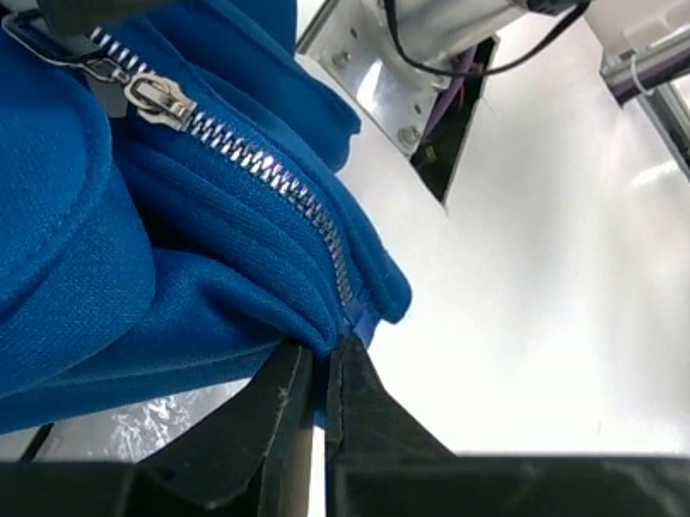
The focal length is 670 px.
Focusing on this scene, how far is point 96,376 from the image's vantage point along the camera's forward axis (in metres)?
0.132

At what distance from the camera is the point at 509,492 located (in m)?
0.033

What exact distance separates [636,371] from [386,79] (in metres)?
0.328

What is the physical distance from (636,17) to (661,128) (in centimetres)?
16.8

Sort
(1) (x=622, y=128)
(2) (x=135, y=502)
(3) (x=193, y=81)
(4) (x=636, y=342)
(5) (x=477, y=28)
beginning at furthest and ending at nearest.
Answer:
(1) (x=622, y=128), (4) (x=636, y=342), (5) (x=477, y=28), (3) (x=193, y=81), (2) (x=135, y=502)

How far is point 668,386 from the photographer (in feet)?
1.911

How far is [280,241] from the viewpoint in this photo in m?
0.137

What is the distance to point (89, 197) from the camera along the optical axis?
0.397 feet

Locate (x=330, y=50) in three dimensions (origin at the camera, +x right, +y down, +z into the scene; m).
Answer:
(-0.008, -0.111, 0.359)

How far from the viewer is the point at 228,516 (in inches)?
2.34

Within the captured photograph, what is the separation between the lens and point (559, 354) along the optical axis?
1.496ft

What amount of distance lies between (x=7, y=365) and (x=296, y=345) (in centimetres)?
5.2

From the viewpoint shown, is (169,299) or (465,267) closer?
(169,299)

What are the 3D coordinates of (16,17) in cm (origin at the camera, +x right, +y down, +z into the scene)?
(-7.1, -5.2, 14.4)

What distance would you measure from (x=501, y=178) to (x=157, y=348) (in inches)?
14.64

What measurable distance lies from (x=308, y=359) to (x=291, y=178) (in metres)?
0.039

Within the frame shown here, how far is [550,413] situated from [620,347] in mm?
141

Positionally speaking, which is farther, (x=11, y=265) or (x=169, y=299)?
(x=169, y=299)

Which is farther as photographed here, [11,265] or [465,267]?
[465,267]

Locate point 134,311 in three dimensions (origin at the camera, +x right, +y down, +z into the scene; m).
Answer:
(-0.040, 0.010, 0.125)

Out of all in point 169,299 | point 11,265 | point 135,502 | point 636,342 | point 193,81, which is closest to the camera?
point 135,502

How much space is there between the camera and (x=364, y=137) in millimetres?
368

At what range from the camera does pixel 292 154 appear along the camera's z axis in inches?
5.93
